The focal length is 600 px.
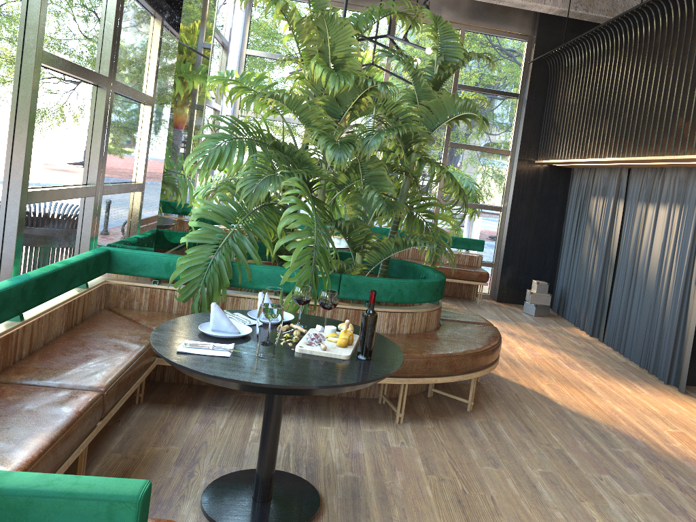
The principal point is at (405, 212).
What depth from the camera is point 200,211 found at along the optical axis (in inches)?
152

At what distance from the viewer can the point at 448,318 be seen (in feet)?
16.1

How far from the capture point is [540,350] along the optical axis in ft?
20.3

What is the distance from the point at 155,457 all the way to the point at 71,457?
0.77m

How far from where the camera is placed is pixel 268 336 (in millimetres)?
2413

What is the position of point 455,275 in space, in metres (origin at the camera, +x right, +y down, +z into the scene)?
(0.66, 0.83, 7.99)

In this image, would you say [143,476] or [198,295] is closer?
[143,476]

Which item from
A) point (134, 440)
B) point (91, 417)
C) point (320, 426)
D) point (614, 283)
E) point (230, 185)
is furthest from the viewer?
point (614, 283)

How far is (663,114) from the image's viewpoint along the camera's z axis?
17.9ft

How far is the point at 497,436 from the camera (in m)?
3.86

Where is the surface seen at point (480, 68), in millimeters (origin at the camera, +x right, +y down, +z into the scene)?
(1060, -2029, 8518)

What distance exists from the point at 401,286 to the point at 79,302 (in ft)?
6.52

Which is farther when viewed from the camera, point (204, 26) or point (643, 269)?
point (643, 269)

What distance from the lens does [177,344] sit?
2447 millimetres

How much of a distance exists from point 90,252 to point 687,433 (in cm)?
424

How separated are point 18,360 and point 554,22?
7.54 metres

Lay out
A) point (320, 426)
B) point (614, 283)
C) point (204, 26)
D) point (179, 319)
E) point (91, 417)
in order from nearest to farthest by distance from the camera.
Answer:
1. point (91, 417)
2. point (179, 319)
3. point (320, 426)
4. point (204, 26)
5. point (614, 283)

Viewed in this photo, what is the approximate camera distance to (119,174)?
3.96 metres

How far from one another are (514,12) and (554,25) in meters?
0.58

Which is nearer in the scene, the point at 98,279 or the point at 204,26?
the point at 98,279

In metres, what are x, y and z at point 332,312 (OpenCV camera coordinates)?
(-0.49, 0.68, 4.10)

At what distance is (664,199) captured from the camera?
605 cm

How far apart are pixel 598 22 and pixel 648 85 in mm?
2705
